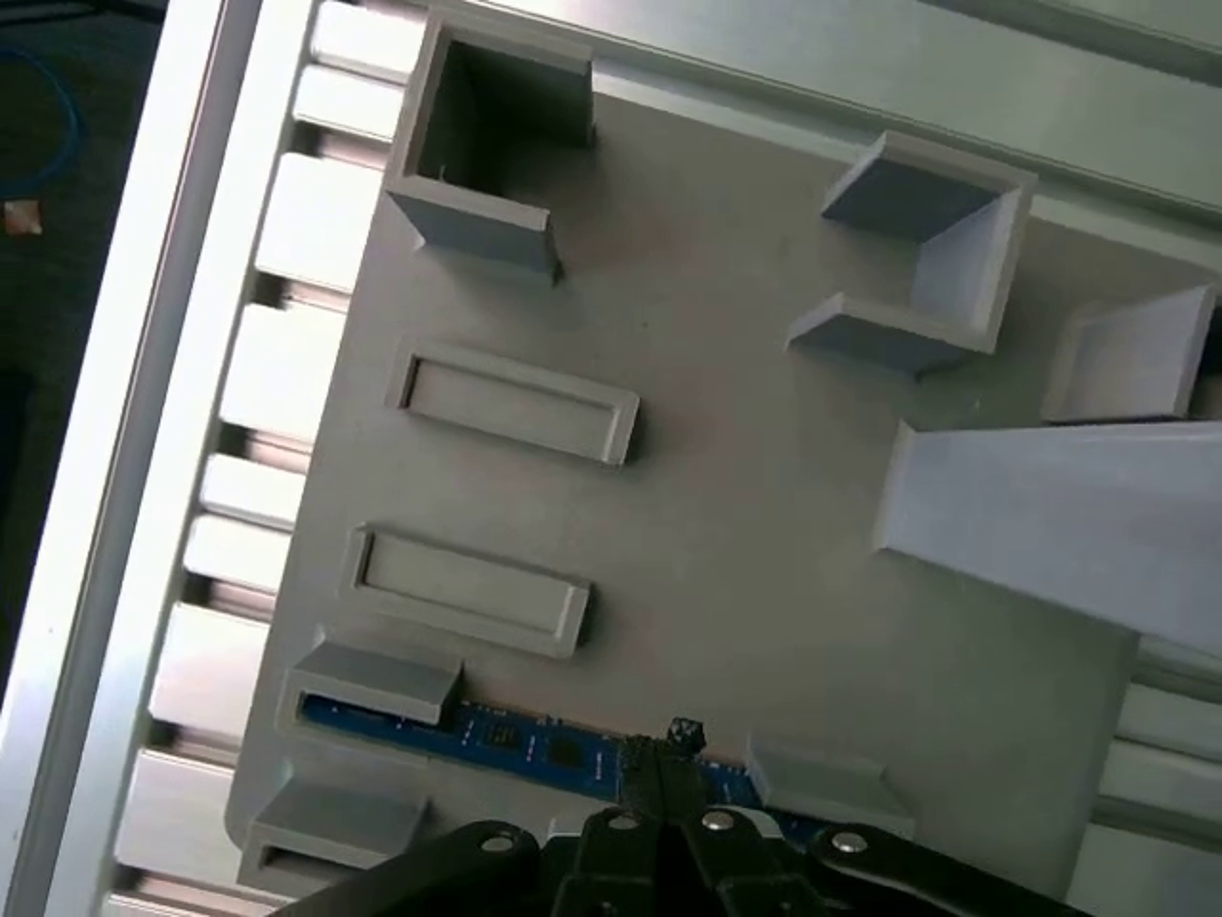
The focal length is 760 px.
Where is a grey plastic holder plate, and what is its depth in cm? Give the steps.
Location: (745, 612)
Opposite edges: (315, 445), (1132, 641)
Size in pixels = √((1132 - 315)² + (641 - 445)²) = 840 px
Actual size ≈ 21.6 cm
Distance = focal length × actual size / size in pixels = 760 × 21.6 / 840 = 19.5 cm
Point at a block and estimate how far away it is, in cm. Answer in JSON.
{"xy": [1127, 363], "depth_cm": 16.9}
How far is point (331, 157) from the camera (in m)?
0.195
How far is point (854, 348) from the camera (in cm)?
17.8
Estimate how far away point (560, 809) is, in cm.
19.2
